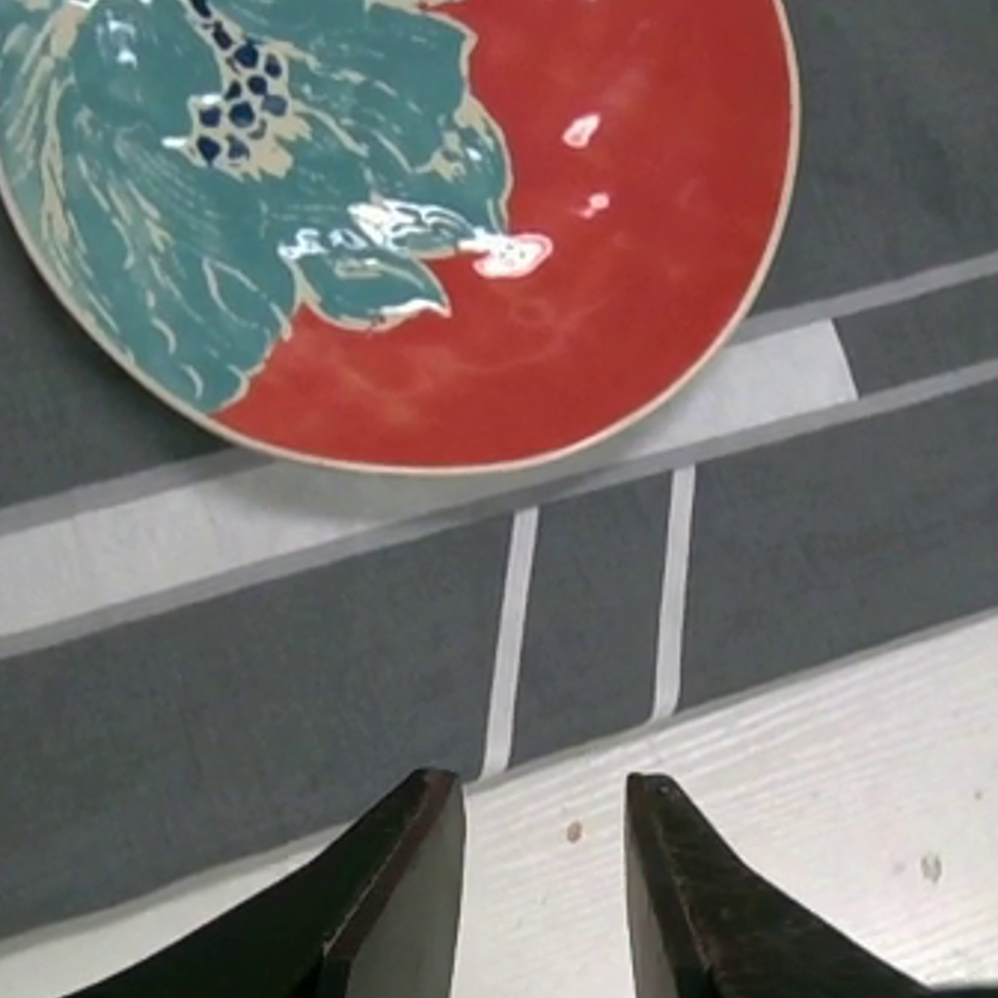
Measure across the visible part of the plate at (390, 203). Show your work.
Physical span ≈ 20.2 cm
Edges: (7, 204), (785, 204)
Span in the image = 785 - 7 = 778 px
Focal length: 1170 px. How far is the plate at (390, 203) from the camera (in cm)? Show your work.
Depth = focal length * physical span / span in the image = 1170 * 20.2 / 778 = 30.4 cm
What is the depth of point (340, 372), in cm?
30.5
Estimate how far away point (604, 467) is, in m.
0.330
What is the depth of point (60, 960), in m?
0.299
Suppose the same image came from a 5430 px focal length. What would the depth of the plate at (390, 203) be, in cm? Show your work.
Depth = focal length * physical span / span in the image = 5430 * 20.2 / 778 = 141.0 cm
